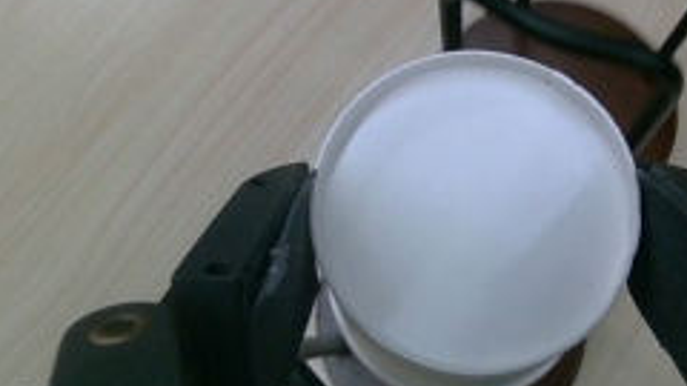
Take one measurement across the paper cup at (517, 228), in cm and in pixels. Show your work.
True size ≈ 4.7 cm
Opposite edges: (313, 228), (636, 228)
Apparent size = 636 - 313 = 323 px
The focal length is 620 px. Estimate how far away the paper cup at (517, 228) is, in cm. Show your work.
Depth = focal length × true size / apparent size = 620 × 4.7 / 323 = 9.0 cm
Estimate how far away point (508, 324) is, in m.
0.086
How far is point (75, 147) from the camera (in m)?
0.286
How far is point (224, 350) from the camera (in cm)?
7.0
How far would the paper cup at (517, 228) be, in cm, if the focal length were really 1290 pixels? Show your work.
Depth = focal length × true size / apparent size = 1290 × 4.7 / 323 = 18.8 cm
